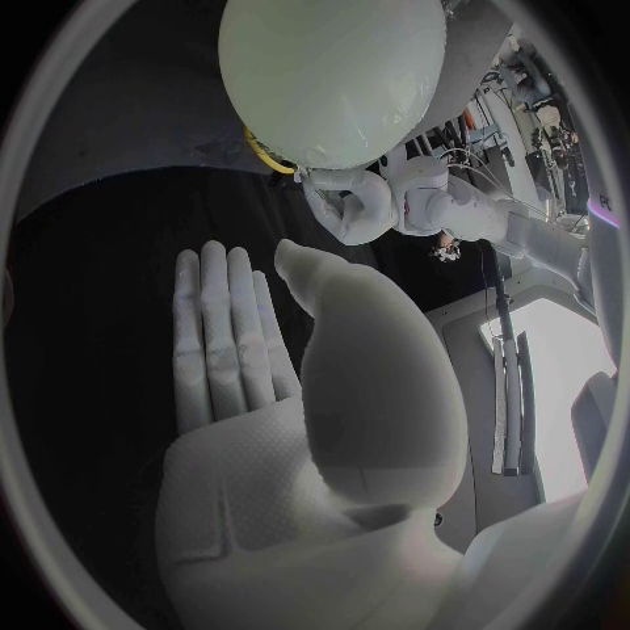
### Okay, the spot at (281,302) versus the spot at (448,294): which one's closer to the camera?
the spot at (281,302)

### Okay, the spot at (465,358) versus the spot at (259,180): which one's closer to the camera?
the spot at (259,180)

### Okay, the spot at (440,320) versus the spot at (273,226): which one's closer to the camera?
the spot at (273,226)

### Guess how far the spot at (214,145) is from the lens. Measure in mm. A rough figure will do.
roughly 193 millimeters

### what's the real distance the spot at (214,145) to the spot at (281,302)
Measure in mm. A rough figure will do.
roughly 589 millimeters

